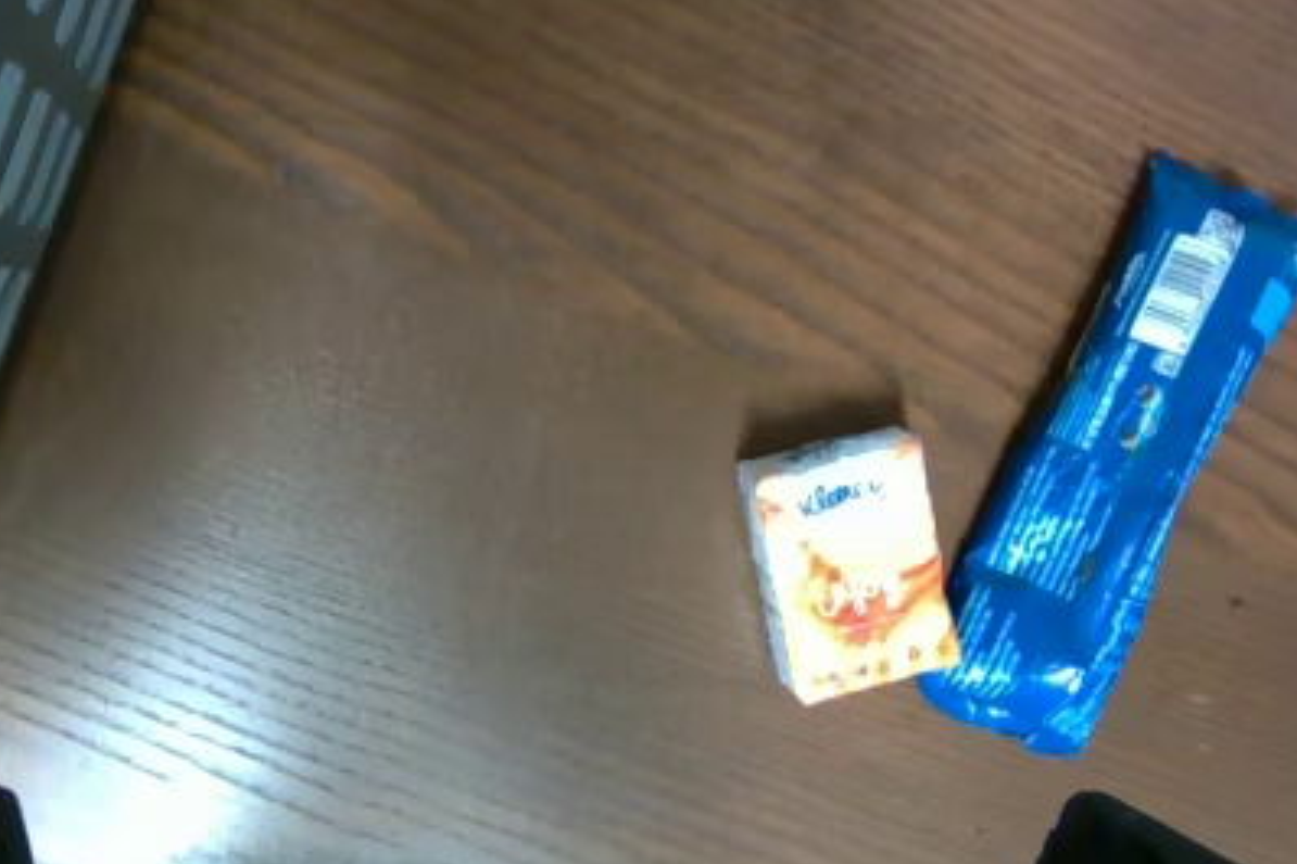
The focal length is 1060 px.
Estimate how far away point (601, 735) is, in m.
0.341
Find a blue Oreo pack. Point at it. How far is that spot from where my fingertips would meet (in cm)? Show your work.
Where the fingertips would meet: pixel (518, 849), depth: about 9.5 cm
Blue Oreo pack: pixel (1054, 581), depth: about 33.1 cm
Forward = object depth - fingertip depth = 33.1 - 9.5 = 23.6 cm
Right of the fingertips: about 16.6 cm
Down from the fingertips: about 0.0 cm
Total distance = sqrt(forward^2 + right^2 + down^2) = sqrt(23.6^2 + 16.6^2 + 0.0^2) = 28.9 cm
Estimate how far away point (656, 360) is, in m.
0.329
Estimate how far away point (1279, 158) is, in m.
0.351
